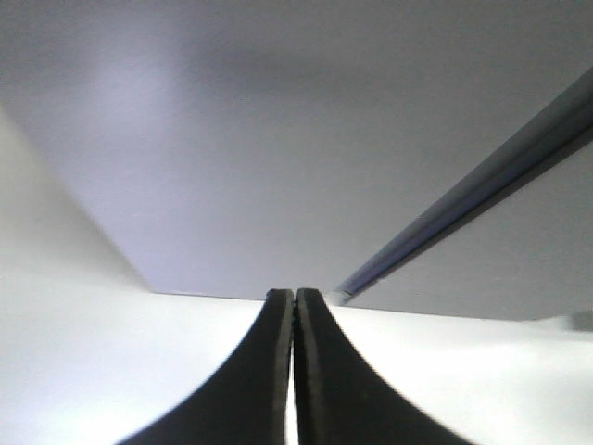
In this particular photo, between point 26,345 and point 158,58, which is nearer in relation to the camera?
point 158,58

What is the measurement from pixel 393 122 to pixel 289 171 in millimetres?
107

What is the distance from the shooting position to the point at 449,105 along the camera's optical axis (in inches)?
12.44

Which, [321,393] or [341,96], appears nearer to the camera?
[321,393]

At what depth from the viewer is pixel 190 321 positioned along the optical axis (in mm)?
1022

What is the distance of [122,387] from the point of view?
95.2 centimetres

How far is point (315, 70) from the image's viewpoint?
0.925ft

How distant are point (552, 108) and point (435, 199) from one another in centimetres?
15.1

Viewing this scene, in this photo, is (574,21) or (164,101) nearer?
(574,21)

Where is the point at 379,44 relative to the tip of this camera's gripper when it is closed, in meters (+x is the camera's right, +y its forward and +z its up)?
(0.047, 0.141, 0.123)

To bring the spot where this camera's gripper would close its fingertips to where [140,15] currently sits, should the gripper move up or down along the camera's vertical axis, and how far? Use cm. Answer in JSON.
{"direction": "up", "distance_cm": 13.1}

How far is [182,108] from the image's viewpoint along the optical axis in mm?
317

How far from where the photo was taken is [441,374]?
1.049 metres

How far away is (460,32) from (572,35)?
6.5cm

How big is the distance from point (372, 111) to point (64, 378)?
0.916m

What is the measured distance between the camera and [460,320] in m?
1.111

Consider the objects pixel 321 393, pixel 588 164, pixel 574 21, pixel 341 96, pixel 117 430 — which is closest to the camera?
pixel 321 393

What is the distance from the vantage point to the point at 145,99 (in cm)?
30.8

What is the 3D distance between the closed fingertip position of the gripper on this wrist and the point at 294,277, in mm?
667

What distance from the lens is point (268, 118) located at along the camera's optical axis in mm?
328

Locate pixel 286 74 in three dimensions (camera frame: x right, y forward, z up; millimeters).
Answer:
(-6, 284, 82)

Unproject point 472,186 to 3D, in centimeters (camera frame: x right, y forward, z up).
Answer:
(17.8, 46.4, 2.1)

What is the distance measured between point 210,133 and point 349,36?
137 millimetres

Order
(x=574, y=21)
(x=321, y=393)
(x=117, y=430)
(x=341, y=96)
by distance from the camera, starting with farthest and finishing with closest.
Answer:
(x=117, y=430), (x=341, y=96), (x=574, y=21), (x=321, y=393)

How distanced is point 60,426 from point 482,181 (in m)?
0.916

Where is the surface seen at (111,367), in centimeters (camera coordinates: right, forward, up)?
(-38.4, 96.4, -33.4)

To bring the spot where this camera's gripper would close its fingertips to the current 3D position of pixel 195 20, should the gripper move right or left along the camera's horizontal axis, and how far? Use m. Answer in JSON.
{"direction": "left", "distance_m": 0.053}
